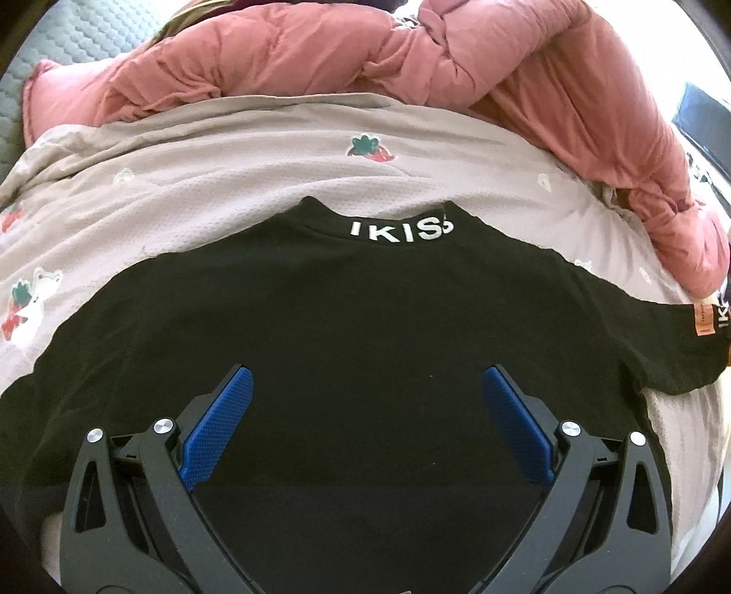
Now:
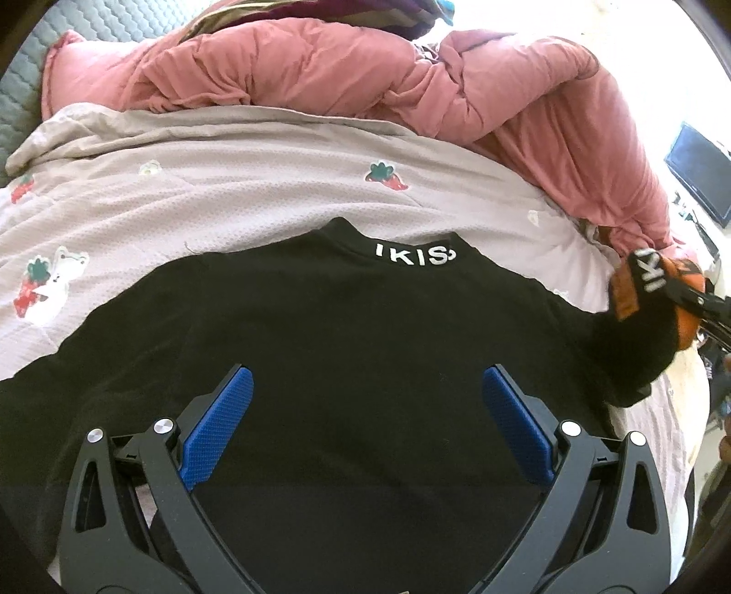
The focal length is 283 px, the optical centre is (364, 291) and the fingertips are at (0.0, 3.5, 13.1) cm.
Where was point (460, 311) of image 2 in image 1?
[460, 293]
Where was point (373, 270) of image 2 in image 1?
[349, 252]
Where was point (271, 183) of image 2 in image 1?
[235, 172]
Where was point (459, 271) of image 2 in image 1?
[457, 244]
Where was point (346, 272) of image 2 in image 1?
[314, 257]
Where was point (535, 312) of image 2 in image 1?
[553, 286]
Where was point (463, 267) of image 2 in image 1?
[462, 239]
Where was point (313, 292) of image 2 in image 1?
[272, 285]
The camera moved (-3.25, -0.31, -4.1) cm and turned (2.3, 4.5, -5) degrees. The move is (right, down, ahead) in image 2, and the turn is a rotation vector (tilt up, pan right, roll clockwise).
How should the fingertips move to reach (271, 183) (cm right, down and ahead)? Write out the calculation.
Same point in image 1: (235, 172)
Lens distortion: too large to triangulate
Depth by eye ≈ 26.4 cm
Right of the camera ≈ -9.6 cm
Down from the camera ≈ -11.1 cm
From the fingertips = (right, down, depth) - fingertips = (-9.6, -11.1, 26.4) - (0.0, 3.5, 13.1) = (-9.6, -14.6, 13.3) cm
Is that point where the fingertips would close? no
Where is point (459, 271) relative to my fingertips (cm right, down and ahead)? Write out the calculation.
Same point in image 1: (457, 244)
Lens distortion: small
Without the rotation = (457, 244) rotated by (-2.3, -4.5, 5) degrees = (436, 264)
Parallax in x = 436 - 459 = -23 px
Pixels from centre = 436 - 364 = 72 px
Depth = (focal length · move right - pixels from centre · move ahead) / parallax = (283 · (-3.25) - 72 · (-4.1)) / (-23) = (-919.75 - (-295.2)) / (-23) = -624.55 / (-23) = 27.2 cm
Right of the camera ≈ 9.5 cm
Down from the camera ≈ -2.1 cm
From the fingertips = (right, down, depth) - fingertips = (9.5, -2.1, 27.2) - (0.0, 3.5, 13.1) = (9.5, -5.6, 14.1) cm
Is that point where the fingertips would close? no
